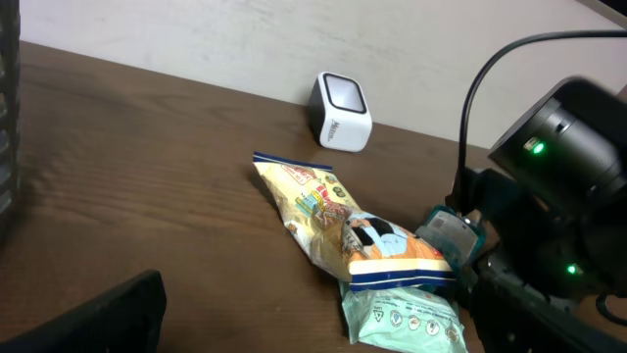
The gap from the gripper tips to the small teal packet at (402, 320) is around twenty centimetres.
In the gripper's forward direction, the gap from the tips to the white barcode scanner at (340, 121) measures forty-one centimetres.
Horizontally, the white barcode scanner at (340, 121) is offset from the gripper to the right.
